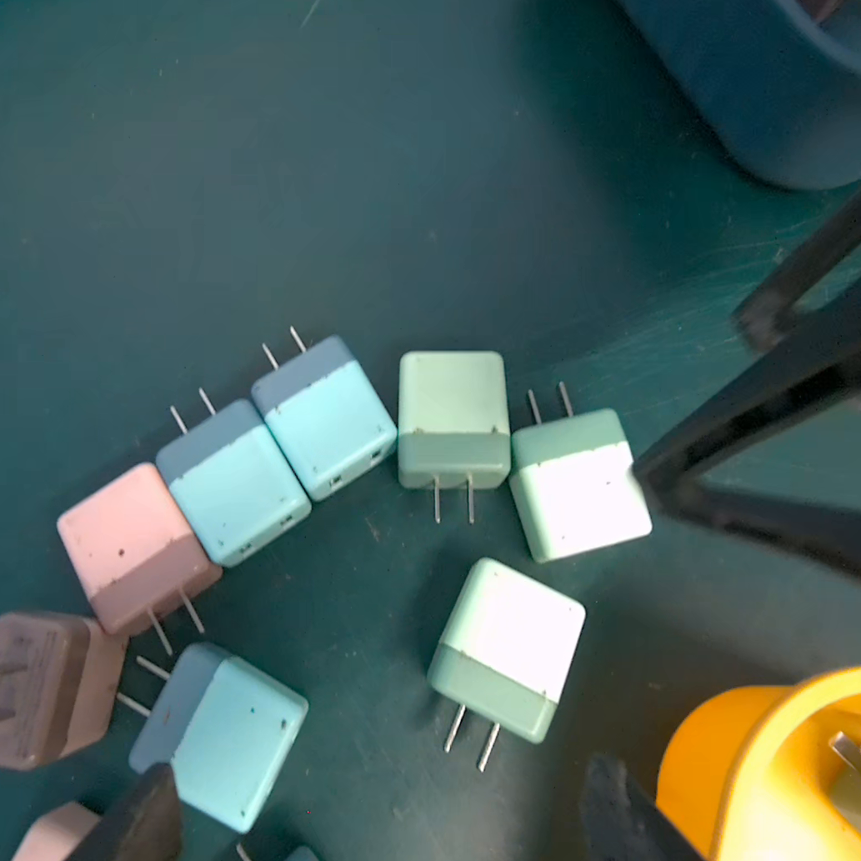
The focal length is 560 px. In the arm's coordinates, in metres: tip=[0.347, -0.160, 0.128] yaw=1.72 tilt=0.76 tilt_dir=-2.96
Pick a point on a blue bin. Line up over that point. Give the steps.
Blue bin: pixel (810, 111)
Going straight down, the gripper lands at: (390, 687)
Gap right in the picture: about 0.158 m
Gap up in the picture: about 0.192 m
Picture right, in the arm's axes = (cos(yaw), sin(yaw)) = (cos(1.72), sin(1.72)) = (-0.149, 0.989)
Picture up, in the arm's axes = (-sin(yaw), cos(yaw)) = (-0.989, -0.149)
Move = gap right * picture right + gap up * picture up = 0.158 * (-0.149, 0.989) + 0.192 * (-0.989, -0.149) = (-0.213, 0.128) m
Goal = tip + move = (0.347, -0.160) + (-0.213, 0.128) = (0.134, -0.032) m
Distance to move = sqrt((-0.213)^2 + 0.128^2) = 0.249 m
Lined up before moving (within 0.02 m)? 0.249 >= 0.02, so no
